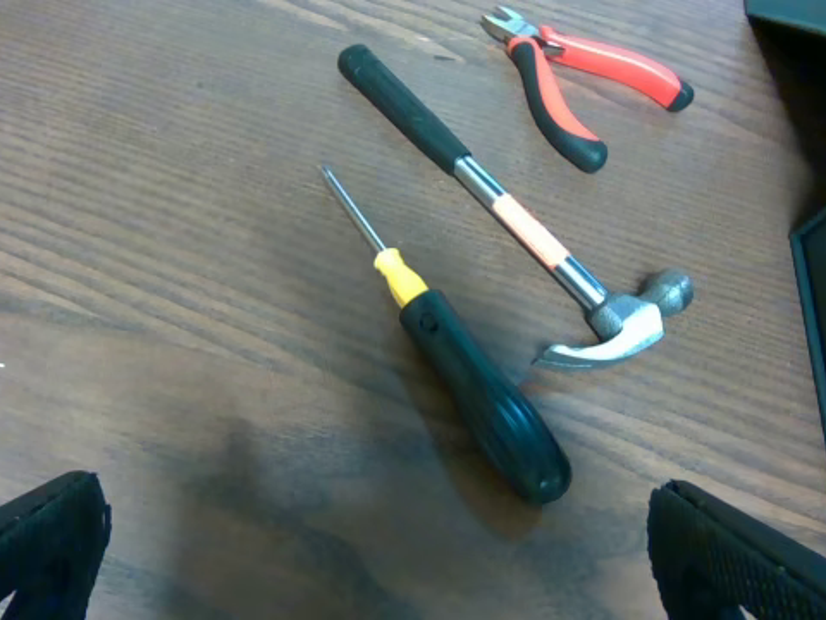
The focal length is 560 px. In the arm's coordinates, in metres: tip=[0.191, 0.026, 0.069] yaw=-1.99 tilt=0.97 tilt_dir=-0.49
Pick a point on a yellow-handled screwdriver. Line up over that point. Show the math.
Yellow-handled screwdriver: at (505, 422)
Where the gripper would land: (349, 555)
Gap right in the image ~ 0.045 m
Gap up in the image ~ 0.036 m
Image right, in the arm's axes = (cos(yaw), sin(yaw)) = (cos(-1.99), sin(-1.99)) = (-0.407, -0.913)
Image up, in the arm's axes = (-sin(yaw), cos(yaw)) = (0.913, -0.407)
Move = gap right * image right + gap up * image up = 0.045 * (-0.407, -0.913) + 0.036 * (0.913, -0.407) = (0.015, -0.056) m
New position = tip + move = (0.191, 0.026) + (0.015, -0.056) = (0.206, -0.030) m
Length of the move = sqrt(0.015**2 + (-0.056)**2) = 0.058 m
Lined up before the move (within 0.02 m)? 0.058 >= 0.02, so no
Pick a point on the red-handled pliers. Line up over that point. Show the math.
Red-handled pliers: at (536, 43)
Where the gripper would land: (349, 555)
Gap right in the image ~ 0.083 m
Gap up in the image ~ 0.227 m
Image right, in the arm's axes = (cos(yaw), sin(yaw)) = (cos(-1.99), sin(-1.99)) = (-0.407, -0.913)
Image up, in the arm's axes = (-sin(yaw), cos(yaw)) = (0.913, -0.407)
Move = gap right * image right + gap up * image up = 0.083 * (-0.407, -0.913) + 0.227 * (0.913, -0.407) = (0.173, -0.168) m
New position = tip + move = (0.191, 0.026) + (0.173, -0.168) = (0.364, -0.142) m
Length of the move = sqrt(0.173**2 + (-0.168)**2) = 0.241 m
Lined up before the move (within 0.02 m)? 0.241 >= 0.02, so no
